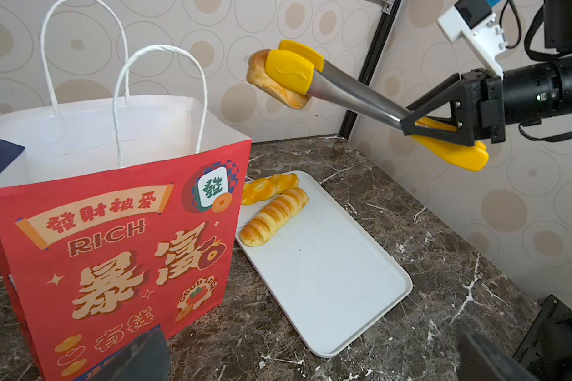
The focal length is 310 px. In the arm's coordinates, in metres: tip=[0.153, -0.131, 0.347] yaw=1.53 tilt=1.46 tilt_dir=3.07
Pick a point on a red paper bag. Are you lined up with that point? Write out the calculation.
Red paper bag: at (107, 183)
Spot straight below the gripper: below the picture
Offset right in the picture ≈ -0.134 m
Offset up in the picture ≈ 0.130 m
Picture right, in the arm's axes = (cos(yaw), sin(yaw)) = (cos(1.53), sin(1.53)) = (0.041, 0.999)
Picture up, in the arm's axes = (-sin(yaw), cos(yaw)) = (-0.999, 0.041)
Move = offset right × picture right + offset up × picture up = -0.134 × (0.041, 0.999) + 0.130 × (-0.999, 0.041) = (-0.135, -0.129) m
Target = tip + move = (0.153, -0.131) + (-0.135, -0.129) = (0.018, -0.260) m
Length of the move = √((-0.135)² + (-0.129)²) = 0.187 m
Lined up (within 0.02 m)? 0.187 ≥ 0.02, so no
